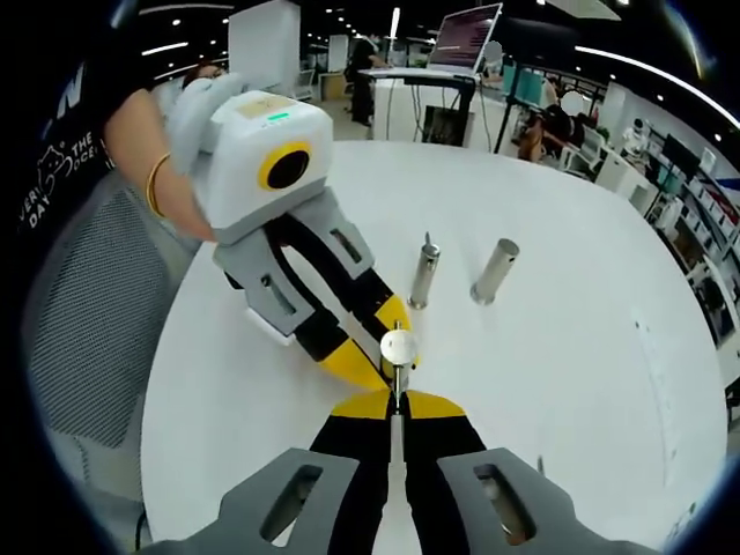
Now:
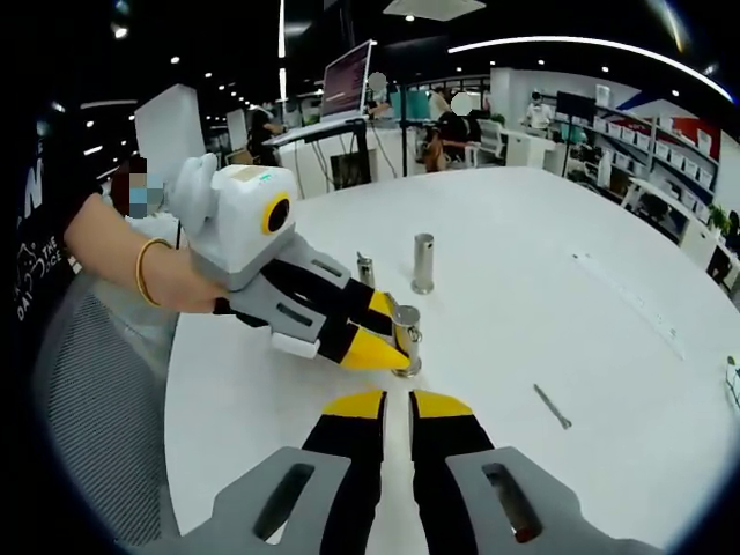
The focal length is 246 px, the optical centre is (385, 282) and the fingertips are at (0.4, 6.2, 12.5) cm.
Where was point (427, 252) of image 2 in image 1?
[504, 264]
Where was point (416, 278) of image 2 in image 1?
[480, 283]
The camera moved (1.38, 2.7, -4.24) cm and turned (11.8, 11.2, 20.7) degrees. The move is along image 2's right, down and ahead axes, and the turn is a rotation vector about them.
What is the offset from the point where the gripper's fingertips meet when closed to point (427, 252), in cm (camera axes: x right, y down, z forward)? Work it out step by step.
Match in image 1: (504, 264)
Lens distortion: too large to triangulate
Depth ≈ 23.8 cm
Right of the camera = (x − centre x) × depth / focal length = (427 − 385) × 23.8 / 246 = 4.1 cm
Down from the camera = (y − centre y) × depth / focal length = (252 − 282) × 23.8 / 246 = -2.9 cm
From the fingertips = (right, down, depth) − fingertips = (4.1, -2.9, 23.8) − (0.4, 6.2, 12.5) = (3.7, -9.1, 11.3) cm
Between the fingers? no
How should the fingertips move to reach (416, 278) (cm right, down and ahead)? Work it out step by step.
Match in image 1: (480, 283)
Lens distortion: small
Corrected for the turn = (480, 283) rotated by (-11.8, -11.2, -20.7) degrees = (433, 308)
Parallax in y = 308 − 278 = 30 px
Pixels from centre = 308 − 282 = 26 px
Depth = (focal length × move down − pixels from centre × move ahead) / parallax = (246 × 2.7 − 26 × (-4.24)) / 30 = (664.2 − (-110.24)) / 30 = 774.44 / 30 = 25.8 cm
Right of the camera = (x − centre x) × depth / focal length = (416 − 385) × 25.8 / 246 = 3.3 cm
Down from the camera = (y − centre y) × depth / focal length = (278 − 282) × 25.8 / 246 = -0.4 cm
From the fingertips = (right, down, depth) − fingertips = (3.3, -0.4, 25.8) − (0.4, 6.2, 12.5) = (2.9, -6.6, 13.3) cm
Between the fingers? no
